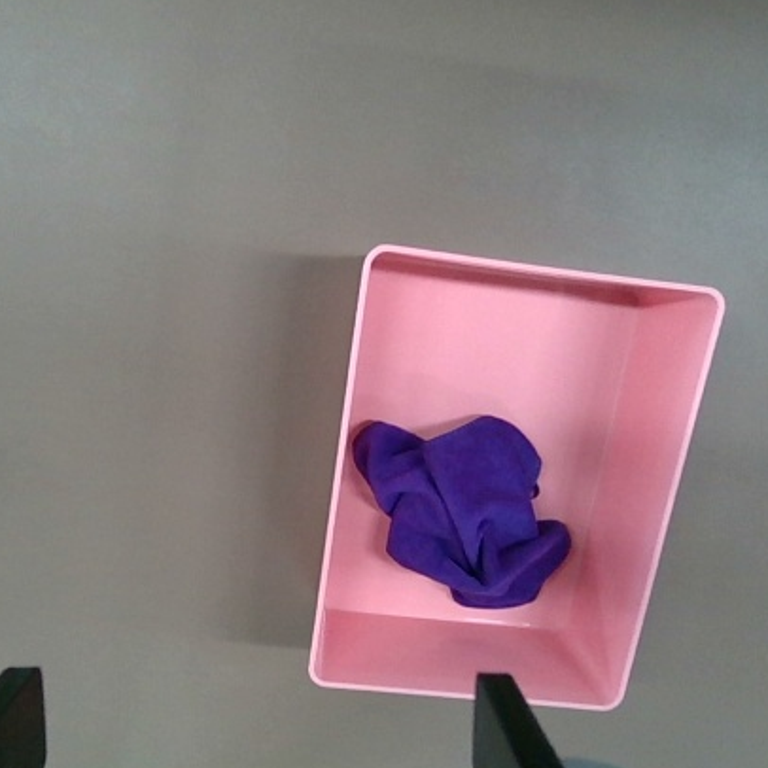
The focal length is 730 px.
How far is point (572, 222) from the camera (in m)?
0.559
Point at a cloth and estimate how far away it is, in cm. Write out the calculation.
Position in the image: (454, 492)
Edges: (388, 535), (535, 481)
Apparent size = sqrt((535 - 388)^2 + (535 - 481)^2) = 157 px
Physical size ≈ 12.5 cm
Depth = focal length * physical size / apparent size = 730 * 12.5 / 157 = 58.1 cm
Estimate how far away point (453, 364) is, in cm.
58.5
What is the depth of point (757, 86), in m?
0.538
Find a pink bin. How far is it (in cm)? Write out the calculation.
Position in the image: (589, 360)
Edges: (338, 463), (670, 507)
Apparent size = sqrt((670 - 338)^2 + (507 - 463)^2) = 335 px
Physical size ≈ 25.0 cm
Depth = focal length * physical size / apparent size = 730 * 25.0 / 335 = 54.5 cm
